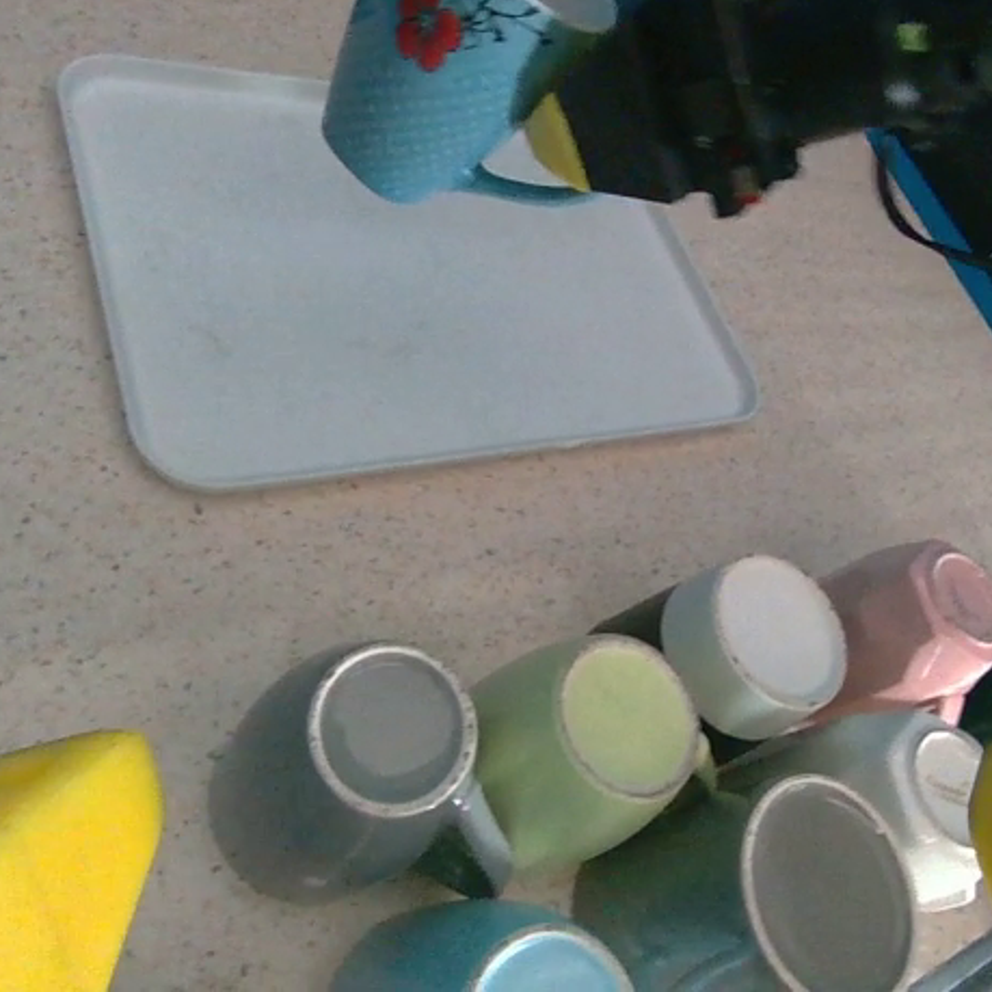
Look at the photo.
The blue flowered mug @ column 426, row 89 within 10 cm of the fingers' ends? no
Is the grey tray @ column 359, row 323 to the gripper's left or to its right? left
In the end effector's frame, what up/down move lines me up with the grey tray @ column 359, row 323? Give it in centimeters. down by 6.0
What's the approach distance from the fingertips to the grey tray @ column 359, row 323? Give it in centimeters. 36.6
